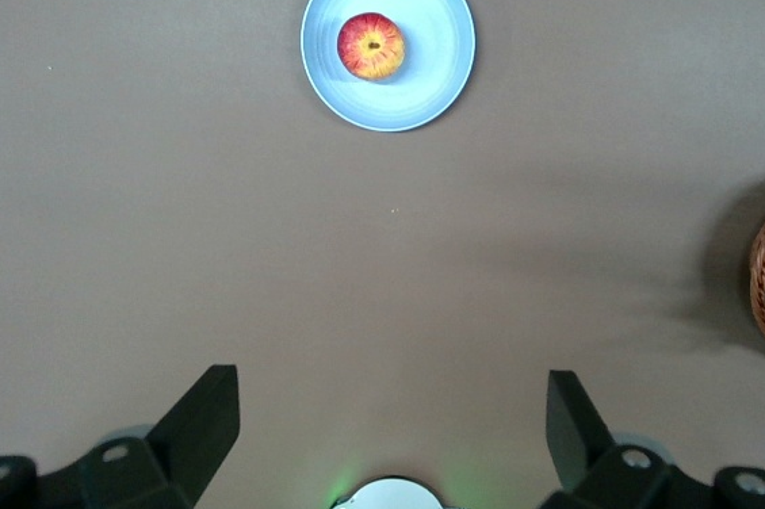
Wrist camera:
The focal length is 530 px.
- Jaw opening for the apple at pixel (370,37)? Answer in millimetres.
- 71 mm.
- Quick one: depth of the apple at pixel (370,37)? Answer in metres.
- 0.56 m.
